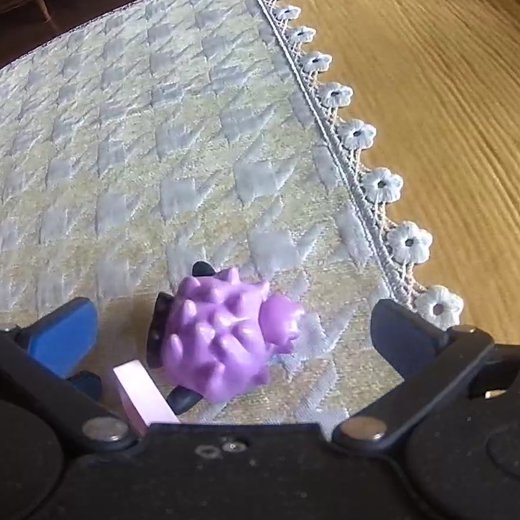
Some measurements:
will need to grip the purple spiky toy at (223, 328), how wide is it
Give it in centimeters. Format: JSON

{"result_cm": 4.1}

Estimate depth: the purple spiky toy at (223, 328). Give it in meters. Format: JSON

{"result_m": 0.148}

